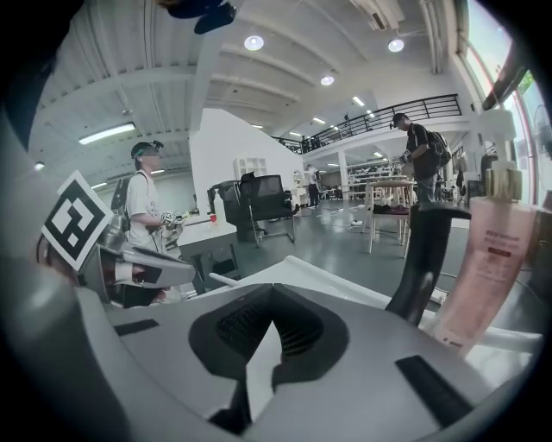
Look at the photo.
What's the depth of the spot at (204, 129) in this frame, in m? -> 2.84 m
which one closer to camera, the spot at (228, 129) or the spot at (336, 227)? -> The spot at (336, 227)
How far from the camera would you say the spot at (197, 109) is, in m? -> 1.59 m
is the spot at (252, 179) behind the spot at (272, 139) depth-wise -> Nope
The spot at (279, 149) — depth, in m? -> 4.34 m
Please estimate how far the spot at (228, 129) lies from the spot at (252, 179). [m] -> 2.62 m
